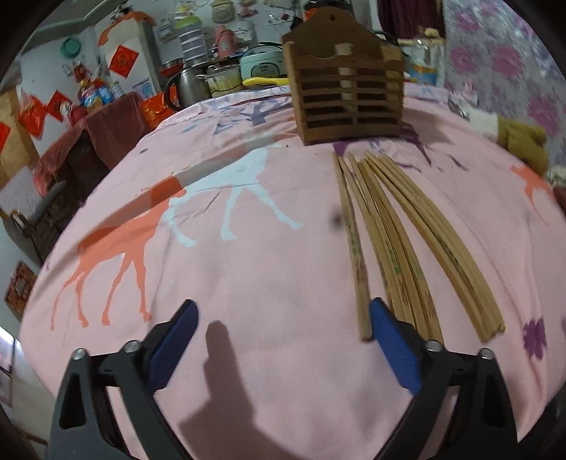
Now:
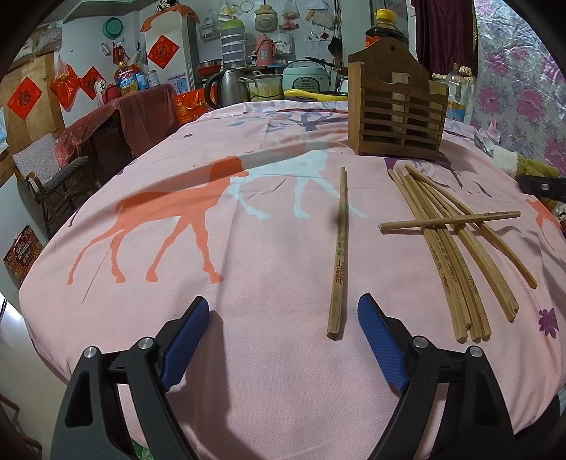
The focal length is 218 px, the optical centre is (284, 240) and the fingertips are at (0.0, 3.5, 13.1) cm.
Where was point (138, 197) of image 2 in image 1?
[93, 235]
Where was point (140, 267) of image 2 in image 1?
[98, 311]
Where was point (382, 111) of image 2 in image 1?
[325, 91]
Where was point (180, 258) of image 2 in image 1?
[124, 299]
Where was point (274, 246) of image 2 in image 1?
[198, 278]
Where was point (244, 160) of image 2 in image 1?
[181, 178]
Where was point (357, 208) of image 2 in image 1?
[290, 217]
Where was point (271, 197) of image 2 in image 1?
[202, 218]
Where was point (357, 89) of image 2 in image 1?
[292, 72]
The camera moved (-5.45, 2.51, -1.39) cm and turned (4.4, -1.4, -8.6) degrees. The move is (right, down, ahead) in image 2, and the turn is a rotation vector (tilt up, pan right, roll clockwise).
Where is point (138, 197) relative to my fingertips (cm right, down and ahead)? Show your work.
Match in image 1: (93, 235)
Lens distortion: too large to triangulate
Depth ≈ 21.0 cm
Right of the camera ≈ -17.1 cm
Down from the camera ≈ -5.1 cm
From the fingertips = (right, down, depth) - fingertips = (-17.1, -5.1, 21.0) - (0.0, 3.5, 13.1) = (-17.1, -8.6, 7.9) cm
If I closed now, would that point be between the fingertips? no
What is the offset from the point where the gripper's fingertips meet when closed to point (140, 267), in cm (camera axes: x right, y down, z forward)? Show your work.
Match in image 1: (98, 311)
Lens distortion: too large to triangulate
Depth ≈ 14.4 cm
Right of the camera ≈ -11.3 cm
Down from the camera ≈ 2.1 cm
From the fingertips = (right, down, depth) - fingertips = (-11.3, 2.1, 14.4) - (0.0, 3.5, 13.1) = (-11.3, -1.4, 1.3) cm
If I closed now, would that point be between the fingertips? no
